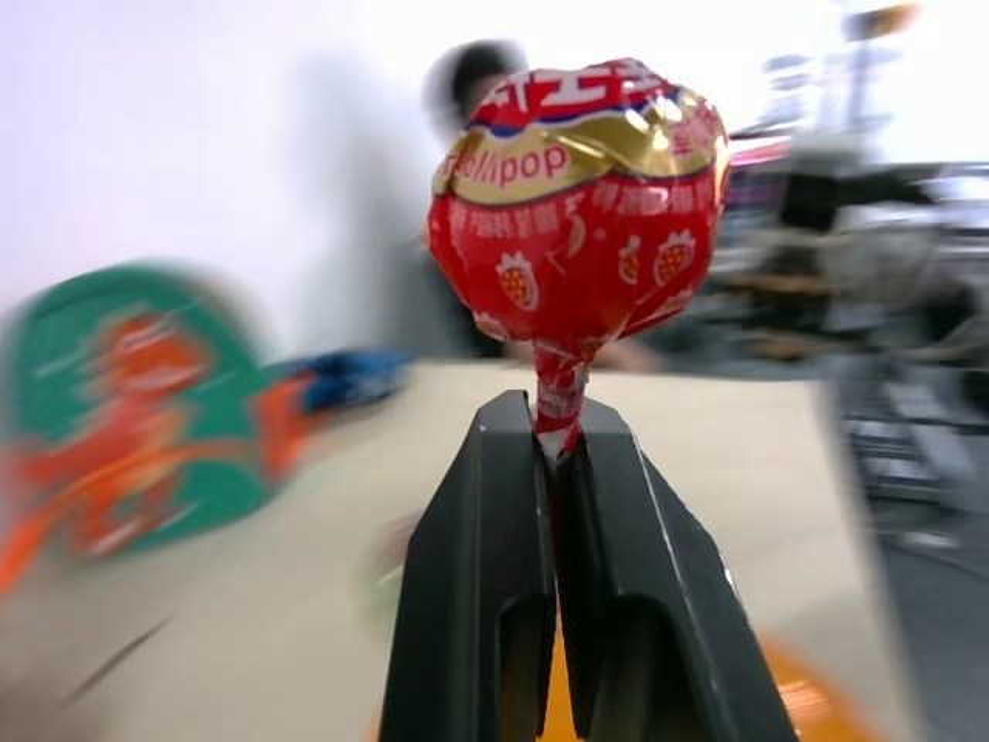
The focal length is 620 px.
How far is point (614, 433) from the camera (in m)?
0.08
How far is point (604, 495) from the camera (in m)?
0.07
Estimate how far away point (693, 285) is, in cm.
7.4
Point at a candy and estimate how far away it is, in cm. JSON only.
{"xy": [577, 223], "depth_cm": 6.7}
